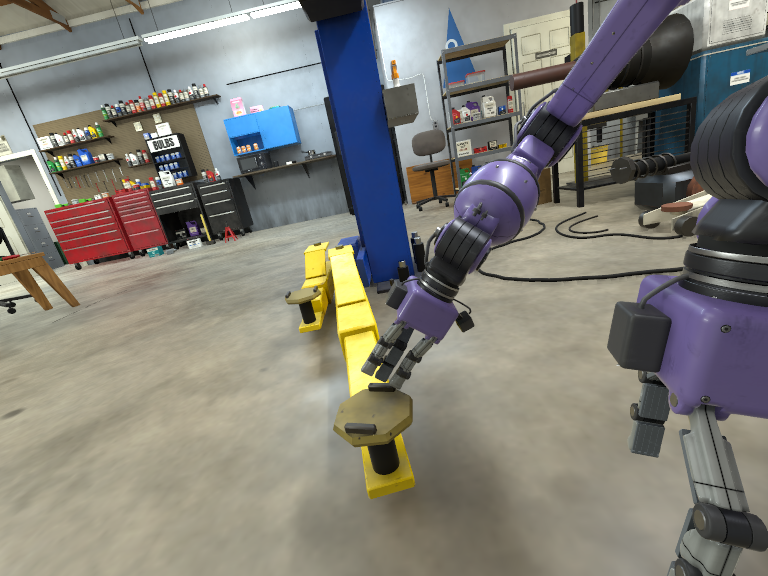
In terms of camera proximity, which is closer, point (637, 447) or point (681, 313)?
point (681, 313)

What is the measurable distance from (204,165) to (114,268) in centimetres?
226.1

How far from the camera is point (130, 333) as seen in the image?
1946 mm

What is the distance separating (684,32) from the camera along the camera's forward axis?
2397 millimetres

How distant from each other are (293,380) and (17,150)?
8.412 meters

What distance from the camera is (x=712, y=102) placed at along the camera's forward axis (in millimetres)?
2543

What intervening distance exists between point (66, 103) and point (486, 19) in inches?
270.12

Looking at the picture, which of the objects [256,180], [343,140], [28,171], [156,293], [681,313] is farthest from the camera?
[28,171]

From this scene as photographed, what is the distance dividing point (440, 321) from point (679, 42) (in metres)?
3.188

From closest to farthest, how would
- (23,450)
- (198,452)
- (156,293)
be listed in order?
(198,452) → (23,450) → (156,293)

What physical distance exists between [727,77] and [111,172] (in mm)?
8197

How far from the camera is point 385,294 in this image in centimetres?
171.4

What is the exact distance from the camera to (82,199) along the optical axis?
19.865 feet

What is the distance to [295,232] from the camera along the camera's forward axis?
5107 millimetres

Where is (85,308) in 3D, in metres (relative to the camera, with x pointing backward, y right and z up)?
(-2.866, -2.398, -0.165)

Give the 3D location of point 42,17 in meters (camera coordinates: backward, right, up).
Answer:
(-5.499, -5.264, 4.170)

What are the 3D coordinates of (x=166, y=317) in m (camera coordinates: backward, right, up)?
(-2.112, -1.288, -0.175)

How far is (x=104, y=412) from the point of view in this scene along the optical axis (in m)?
1.154

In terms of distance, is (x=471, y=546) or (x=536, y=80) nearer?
(x=471, y=546)

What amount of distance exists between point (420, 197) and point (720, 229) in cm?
556.7

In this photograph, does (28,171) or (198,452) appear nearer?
(198,452)

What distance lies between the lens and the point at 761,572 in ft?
1.430

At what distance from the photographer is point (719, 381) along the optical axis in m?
0.181
